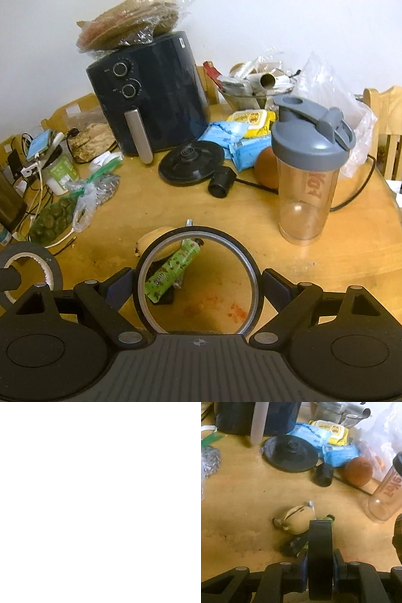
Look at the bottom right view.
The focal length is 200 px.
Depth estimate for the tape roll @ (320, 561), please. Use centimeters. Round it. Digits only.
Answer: 12
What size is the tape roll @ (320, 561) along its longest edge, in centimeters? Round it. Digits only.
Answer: 5
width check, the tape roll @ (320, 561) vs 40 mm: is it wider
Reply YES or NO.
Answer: NO.
